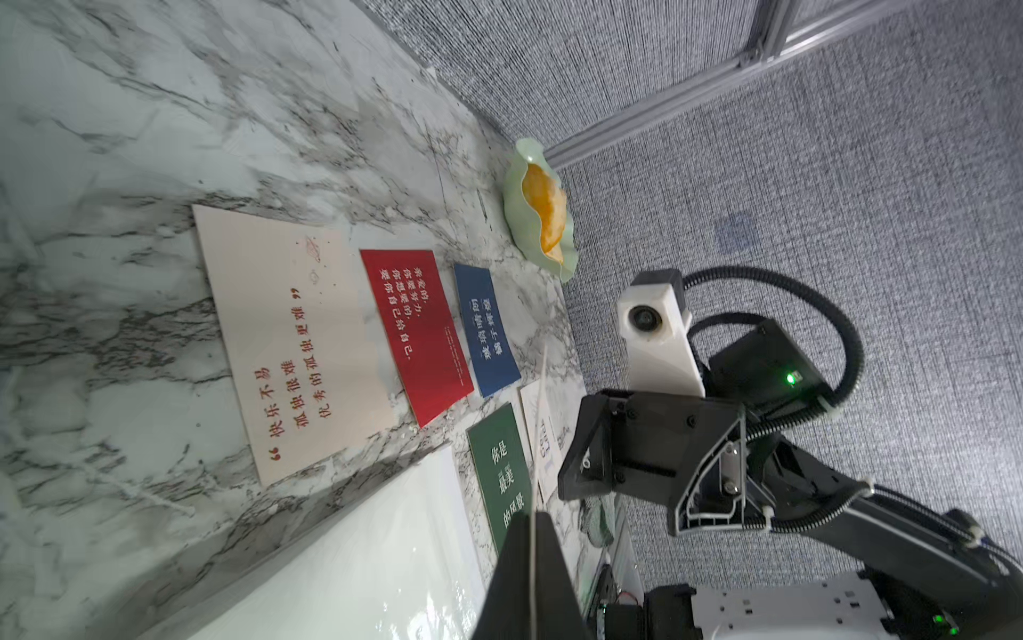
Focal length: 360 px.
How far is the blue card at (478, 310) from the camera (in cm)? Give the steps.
Physical size ≈ 14.1 cm
Endpoints: (465, 265), (501, 388)
Apparent size = √((501 − 465)² + (388 − 265)²) = 128 px
Depth = focal length × physical size ÷ apparent size = 360 × 14.1 ÷ 128 = 39.7 cm
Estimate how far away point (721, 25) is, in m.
0.550
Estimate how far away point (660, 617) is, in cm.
44.5
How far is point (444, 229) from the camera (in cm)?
39.1
